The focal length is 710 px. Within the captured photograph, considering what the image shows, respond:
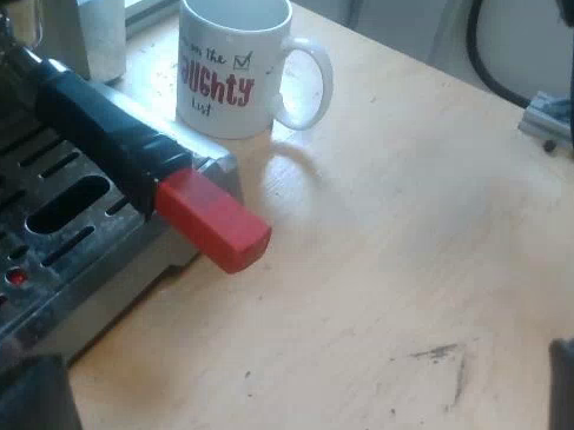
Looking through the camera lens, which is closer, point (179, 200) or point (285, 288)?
point (179, 200)

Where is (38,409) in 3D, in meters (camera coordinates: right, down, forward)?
(-0.036, 0.028, 0.103)

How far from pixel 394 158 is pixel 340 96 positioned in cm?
8.7

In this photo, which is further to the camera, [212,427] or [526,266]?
[526,266]

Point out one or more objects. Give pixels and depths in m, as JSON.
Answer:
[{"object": "holder", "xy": [83, 110], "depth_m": 0.306}, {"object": "espresso machine", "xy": [57, 30], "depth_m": 0.454}, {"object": "white mug", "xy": [236, 51], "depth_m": 0.502}]

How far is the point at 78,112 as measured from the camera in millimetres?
306

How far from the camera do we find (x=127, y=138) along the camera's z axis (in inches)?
11.67

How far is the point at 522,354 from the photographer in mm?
451

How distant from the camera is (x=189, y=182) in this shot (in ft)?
0.956

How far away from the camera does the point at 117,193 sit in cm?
41.6

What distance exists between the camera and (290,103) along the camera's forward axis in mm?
606

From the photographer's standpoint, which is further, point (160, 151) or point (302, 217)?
point (302, 217)

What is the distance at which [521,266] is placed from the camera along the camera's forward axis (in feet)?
1.668

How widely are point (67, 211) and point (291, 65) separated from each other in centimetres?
30.7

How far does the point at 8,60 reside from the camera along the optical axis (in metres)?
0.316

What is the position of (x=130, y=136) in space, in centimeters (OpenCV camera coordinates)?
(-6.5, -3.3, 29.8)

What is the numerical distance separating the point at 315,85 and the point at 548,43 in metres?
0.854

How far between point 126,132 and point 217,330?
16.5 cm
